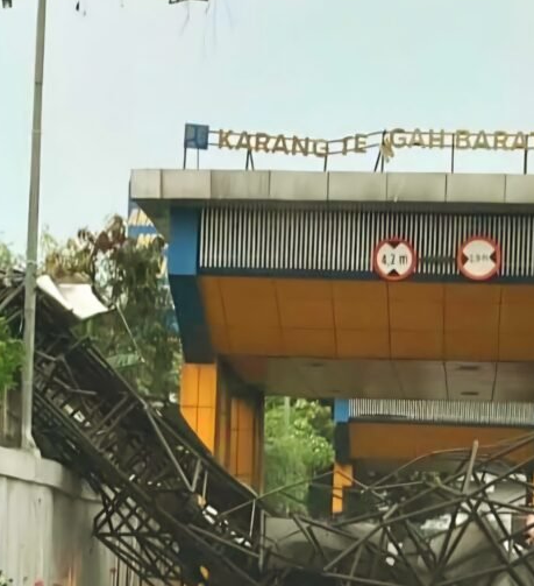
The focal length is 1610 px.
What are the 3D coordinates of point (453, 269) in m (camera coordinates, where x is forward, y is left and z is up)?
(32.35, -3.74, 0.47)

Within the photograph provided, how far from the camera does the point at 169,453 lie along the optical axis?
2368 cm

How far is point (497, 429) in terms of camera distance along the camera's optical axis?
2154 inches

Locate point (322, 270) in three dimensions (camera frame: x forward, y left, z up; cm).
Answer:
(3269, -113, 45)

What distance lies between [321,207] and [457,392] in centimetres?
1299

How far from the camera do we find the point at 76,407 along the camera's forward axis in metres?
24.1

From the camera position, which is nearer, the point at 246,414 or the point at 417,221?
the point at 417,221

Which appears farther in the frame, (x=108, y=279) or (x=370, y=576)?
(x=108, y=279)

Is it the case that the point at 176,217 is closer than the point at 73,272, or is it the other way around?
the point at 176,217

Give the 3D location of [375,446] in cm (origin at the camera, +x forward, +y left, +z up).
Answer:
(6218, -419, -595)

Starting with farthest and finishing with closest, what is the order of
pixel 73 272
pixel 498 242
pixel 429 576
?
1. pixel 73 272
2. pixel 498 242
3. pixel 429 576

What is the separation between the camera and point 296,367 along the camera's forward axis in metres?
38.2

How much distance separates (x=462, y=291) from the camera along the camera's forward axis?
32.9m

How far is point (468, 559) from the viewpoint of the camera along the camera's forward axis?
75.7 ft

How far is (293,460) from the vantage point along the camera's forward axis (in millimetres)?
72490

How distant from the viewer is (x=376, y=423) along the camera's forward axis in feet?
184

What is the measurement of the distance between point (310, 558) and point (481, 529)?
104 inches

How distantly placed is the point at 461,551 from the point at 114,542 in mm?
6174

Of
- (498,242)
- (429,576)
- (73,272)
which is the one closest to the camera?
(429,576)

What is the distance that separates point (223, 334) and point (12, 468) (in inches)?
581

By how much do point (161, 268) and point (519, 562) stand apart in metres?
24.0

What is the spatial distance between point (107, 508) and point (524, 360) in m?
13.9

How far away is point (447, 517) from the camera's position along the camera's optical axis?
997 inches
